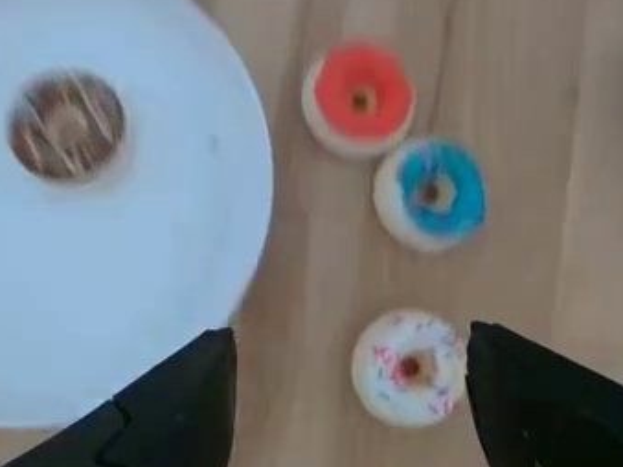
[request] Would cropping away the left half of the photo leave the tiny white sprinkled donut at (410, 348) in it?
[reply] yes
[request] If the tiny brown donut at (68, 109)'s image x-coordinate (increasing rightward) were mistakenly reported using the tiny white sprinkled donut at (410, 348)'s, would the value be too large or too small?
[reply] too large
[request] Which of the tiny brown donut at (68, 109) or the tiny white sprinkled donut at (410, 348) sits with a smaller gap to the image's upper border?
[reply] the tiny brown donut
